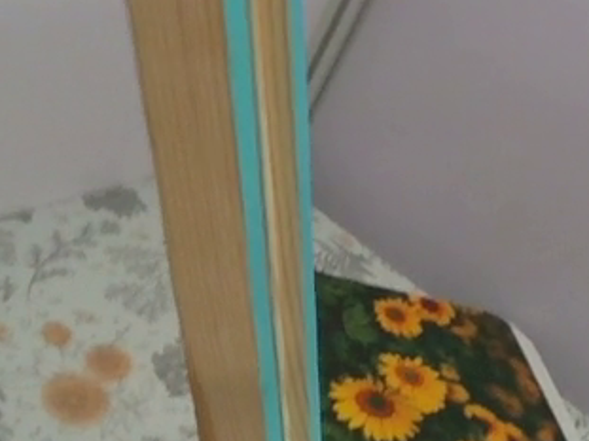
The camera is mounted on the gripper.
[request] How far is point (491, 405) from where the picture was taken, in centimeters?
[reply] ~66.7 cm
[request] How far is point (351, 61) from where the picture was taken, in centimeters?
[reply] ~82.9 cm
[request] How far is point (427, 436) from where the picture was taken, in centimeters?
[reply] ~60.3 cm
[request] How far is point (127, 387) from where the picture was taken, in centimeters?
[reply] ~52.3 cm
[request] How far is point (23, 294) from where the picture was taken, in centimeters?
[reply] ~55.3 cm
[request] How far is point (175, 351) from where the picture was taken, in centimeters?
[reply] ~56.6 cm
